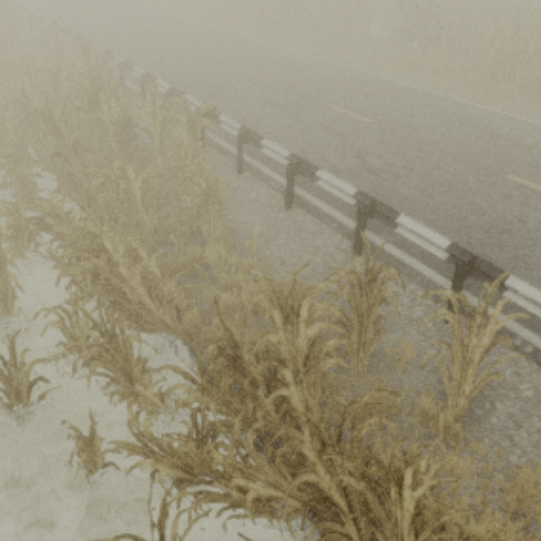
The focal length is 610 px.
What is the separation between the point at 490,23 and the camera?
1978cm

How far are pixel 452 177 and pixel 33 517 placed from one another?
9.37 metres

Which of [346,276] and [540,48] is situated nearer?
[346,276]

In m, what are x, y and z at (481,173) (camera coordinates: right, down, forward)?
(3.94, -1.83, 12.15)

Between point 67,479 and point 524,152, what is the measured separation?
11.1 m

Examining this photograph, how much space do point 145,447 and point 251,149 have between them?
921cm

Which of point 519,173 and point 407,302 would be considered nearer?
point 407,302

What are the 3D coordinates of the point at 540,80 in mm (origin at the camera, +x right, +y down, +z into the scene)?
(7801, -5569, 19022)

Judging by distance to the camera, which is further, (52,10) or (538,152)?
(52,10)

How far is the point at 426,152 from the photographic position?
13171 mm

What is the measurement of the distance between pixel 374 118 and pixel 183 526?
1162cm

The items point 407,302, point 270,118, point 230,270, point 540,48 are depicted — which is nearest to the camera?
point 407,302

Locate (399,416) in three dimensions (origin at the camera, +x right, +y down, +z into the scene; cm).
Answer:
(134, 157, 667)

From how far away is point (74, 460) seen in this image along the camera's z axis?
6.90 metres

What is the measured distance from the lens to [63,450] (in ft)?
23.0

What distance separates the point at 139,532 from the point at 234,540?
3.27 feet

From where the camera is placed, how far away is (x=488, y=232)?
10042 mm

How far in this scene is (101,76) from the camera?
13.6 m

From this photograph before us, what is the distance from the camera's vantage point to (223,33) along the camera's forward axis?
27085 mm

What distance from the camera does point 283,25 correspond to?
88.6 ft

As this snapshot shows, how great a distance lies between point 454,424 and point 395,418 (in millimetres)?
597

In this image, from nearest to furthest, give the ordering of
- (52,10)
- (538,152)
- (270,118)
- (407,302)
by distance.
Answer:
(407,302) → (538,152) → (270,118) → (52,10)

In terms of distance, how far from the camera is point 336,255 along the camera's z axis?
9766 mm
